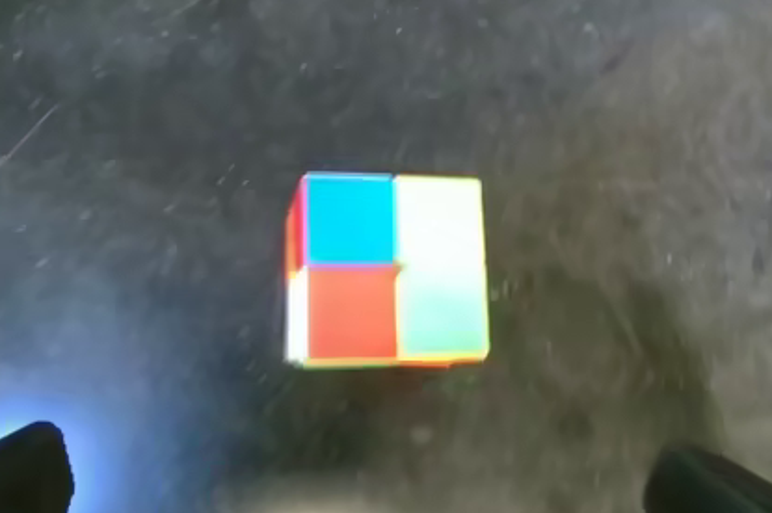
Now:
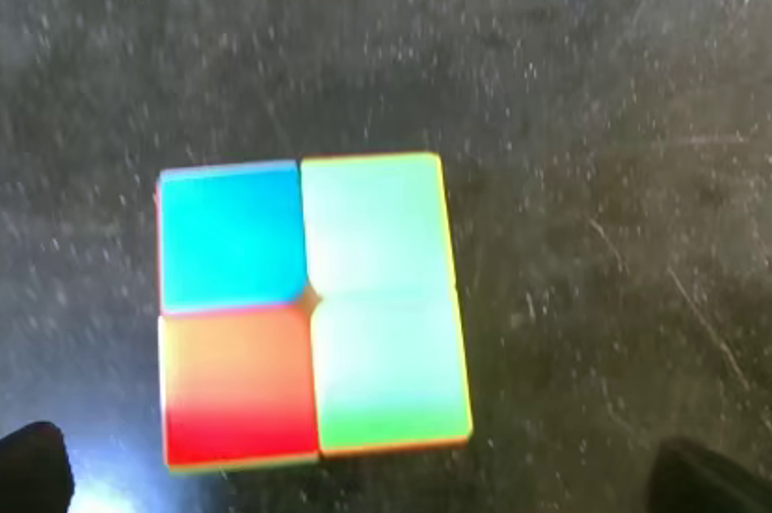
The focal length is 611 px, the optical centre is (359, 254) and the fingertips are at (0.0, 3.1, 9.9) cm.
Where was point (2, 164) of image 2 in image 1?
[129, 144]
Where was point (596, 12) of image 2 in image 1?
[567, 83]
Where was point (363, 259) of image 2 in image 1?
[432, 243]
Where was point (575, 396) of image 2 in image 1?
[529, 350]
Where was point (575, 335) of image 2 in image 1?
[533, 308]
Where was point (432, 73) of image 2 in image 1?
[451, 112]
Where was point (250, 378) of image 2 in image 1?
[358, 310]
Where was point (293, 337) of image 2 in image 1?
[385, 288]
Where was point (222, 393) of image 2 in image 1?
[341, 318]
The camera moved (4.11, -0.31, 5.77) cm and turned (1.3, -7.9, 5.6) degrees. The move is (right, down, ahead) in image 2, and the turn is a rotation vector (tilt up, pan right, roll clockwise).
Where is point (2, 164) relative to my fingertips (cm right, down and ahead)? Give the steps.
In image 1: (129, 144)
Lens distortion: small
Without the rotation = (129, 144) rotated by (-1.3, 7.9, -5.6) degrees = (213, 180)
Shift in x = 213 - 2 = 211 px
Pixels from centre = 213 - 359 = -146 px
Depth = (focal length × move right - pixels from centre × move ahead) / shift = (611 × 4.11 - (-146) × 5.77) / 211 = (2511.21 - (-842.42)) / 211 = 3353.63 / 211 = 15.9 cm
Right of the camera = (x - centre x) × depth / focal length = (2 - 359) × 15.9 / 611 = -9.3 cm
Down from the camera = (y - centre y) × depth / focal length = (164 - 254) × 15.9 / 611 = -2.3 cm
Offset = (right, down, depth) - fingertips = (-9.3, -2.3, 15.9) - (0.0, 3.1, 9.9) = (-9.3, -5.4, 6.0) cm
Between the fingers? no
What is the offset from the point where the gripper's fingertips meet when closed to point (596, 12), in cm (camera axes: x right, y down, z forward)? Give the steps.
In image 1: (567, 83)
Lens distortion: small
Without the rotation = (567, 83) rotated by (-1.3, 7.9, -5.6) degrees = (646, 64)
Shift in y = 64 - 12 = 52 px
Pixels from centre = 64 - 254 = -190 px
Depth = (focal length × move down - pixels from centre × move ahead) / shift = (611 × (-0.31) - (-190) × 5.77) / 52 = (-189.41 - (-1096.3)) / 52 = 906.89 / 52 = 17.4 cm
Right of the camera = (x - centre x) × depth / focal length = (596 - 359) × 17.4 / 611 = 6.7 cm
Down from the camera = (y - centre y) × depth / focal length = (12 - 254) × 17.4 / 611 = -6.9 cm
Offset = (right, down, depth) - fingertips = (6.7, -6.9, 17.4) - (0.0, 3.1, 9.9) = (6.7, -10.0, 7.5) cm
Between the fingers? no
